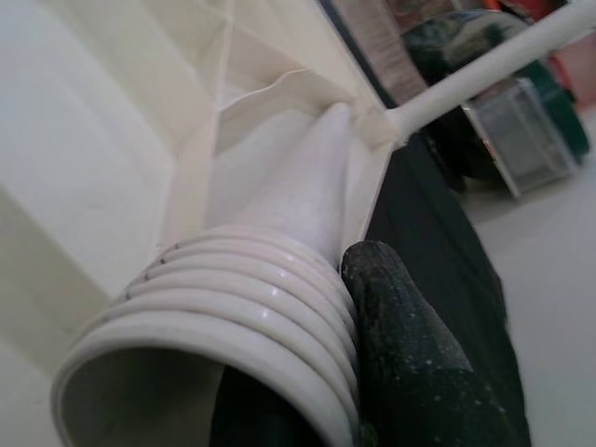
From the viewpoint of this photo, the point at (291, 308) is 61mm away.
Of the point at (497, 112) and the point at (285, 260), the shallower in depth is the point at (285, 260).
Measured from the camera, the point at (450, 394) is 57mm away.
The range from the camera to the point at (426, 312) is 64mm.
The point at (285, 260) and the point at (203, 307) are 16mm apart.
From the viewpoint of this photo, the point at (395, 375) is 58mm away.
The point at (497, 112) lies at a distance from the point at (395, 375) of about 1038mm.
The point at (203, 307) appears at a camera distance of 63mm.
